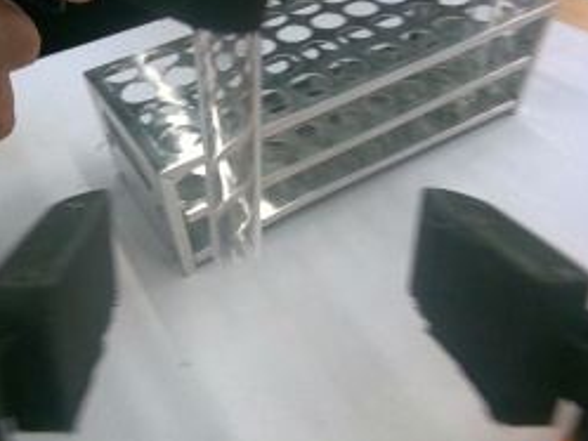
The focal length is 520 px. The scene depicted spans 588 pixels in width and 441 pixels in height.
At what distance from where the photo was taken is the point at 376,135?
0.28m

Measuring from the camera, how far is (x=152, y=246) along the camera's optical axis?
0.28 metres

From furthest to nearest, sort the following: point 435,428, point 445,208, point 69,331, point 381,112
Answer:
point 381,112 > point 435,428 > point 445,208 > point 69,331

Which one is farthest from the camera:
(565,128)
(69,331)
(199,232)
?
(565,128)

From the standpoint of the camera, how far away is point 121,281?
260 mm

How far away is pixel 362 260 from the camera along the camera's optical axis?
0.887 ft

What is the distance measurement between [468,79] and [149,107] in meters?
0.18

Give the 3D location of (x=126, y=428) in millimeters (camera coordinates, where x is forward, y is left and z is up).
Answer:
(207, 70, -88)

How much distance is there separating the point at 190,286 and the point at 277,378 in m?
0.07

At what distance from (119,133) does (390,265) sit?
154 mm

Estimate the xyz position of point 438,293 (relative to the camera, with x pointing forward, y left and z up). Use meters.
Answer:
(0.096, -0.025, -0.013)

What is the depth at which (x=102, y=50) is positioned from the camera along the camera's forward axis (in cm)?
43.1

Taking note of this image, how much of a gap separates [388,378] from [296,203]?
10.2 cm

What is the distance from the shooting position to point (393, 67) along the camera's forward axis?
0.861ft

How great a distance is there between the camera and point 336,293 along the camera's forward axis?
0.26 m

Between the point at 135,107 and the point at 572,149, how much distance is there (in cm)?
25.6

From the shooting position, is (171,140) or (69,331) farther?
(171,140)

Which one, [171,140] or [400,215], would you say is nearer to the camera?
[171,140]

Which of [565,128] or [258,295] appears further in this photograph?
[565,128]

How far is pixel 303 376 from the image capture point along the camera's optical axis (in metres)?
0.23

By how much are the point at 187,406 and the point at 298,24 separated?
21.2 centimetres

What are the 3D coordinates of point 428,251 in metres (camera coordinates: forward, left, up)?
(0.098, -0.024, -0.006)

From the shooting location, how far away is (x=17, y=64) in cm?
15.7
